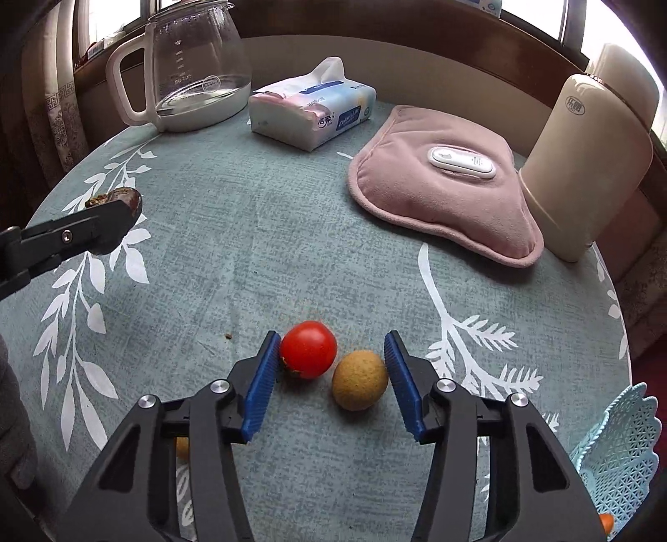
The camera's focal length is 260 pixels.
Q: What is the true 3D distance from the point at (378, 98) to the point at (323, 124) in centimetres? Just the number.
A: 24.0
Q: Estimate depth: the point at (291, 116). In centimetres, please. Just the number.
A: 20.9
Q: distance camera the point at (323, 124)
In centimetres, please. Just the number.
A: 21.6
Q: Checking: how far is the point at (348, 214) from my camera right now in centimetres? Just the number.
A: 18.0
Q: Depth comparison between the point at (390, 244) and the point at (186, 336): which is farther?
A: point at (390, 244)
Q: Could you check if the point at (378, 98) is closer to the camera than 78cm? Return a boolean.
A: true
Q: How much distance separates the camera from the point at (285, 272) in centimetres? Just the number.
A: 15.4
